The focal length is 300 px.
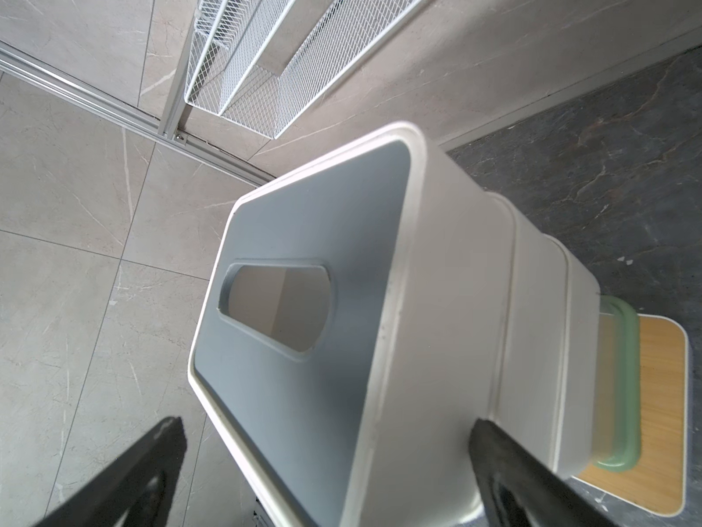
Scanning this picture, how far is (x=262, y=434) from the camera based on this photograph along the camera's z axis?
0.123 metres

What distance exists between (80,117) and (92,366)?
474mm

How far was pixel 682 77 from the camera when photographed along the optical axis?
1.119ft

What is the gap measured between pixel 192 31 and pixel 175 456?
0.509 m

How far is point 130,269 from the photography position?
60.7 centimetres

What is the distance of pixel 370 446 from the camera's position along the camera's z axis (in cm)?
8.1

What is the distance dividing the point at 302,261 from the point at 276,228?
39 millimetres

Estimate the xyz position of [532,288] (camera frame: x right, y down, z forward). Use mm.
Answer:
(78, 10, 133)

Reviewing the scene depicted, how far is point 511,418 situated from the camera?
0.388 ft

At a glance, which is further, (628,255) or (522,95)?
(522,95)

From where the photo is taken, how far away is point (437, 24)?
1.232ft

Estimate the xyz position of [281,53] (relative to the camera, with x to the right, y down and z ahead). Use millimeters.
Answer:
(-105, -294, 438)

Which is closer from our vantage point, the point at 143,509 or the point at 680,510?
the point at 143,509

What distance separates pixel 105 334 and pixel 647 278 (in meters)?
0.850

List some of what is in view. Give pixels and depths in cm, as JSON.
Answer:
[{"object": "grey slotted lid", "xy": [302, 366], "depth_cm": 11.6}]

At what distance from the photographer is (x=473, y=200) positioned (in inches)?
4.30

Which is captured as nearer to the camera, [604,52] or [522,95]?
[604,52]

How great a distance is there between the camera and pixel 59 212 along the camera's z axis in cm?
53.8
